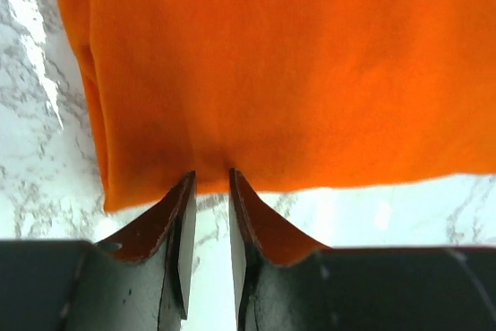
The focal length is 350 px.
distance from fingertips to the orange cloth at 295,53 (centimeters)	6.2
